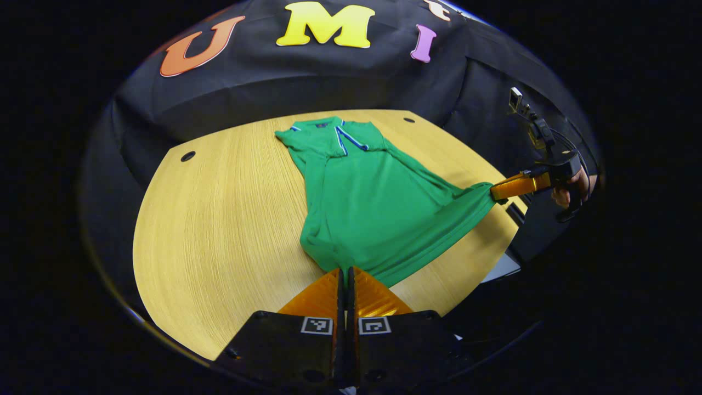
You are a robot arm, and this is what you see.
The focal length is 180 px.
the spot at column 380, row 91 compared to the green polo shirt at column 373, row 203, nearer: green polo shirt at column 373, row 203
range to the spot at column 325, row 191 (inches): 11.8
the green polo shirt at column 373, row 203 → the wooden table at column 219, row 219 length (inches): 10.5
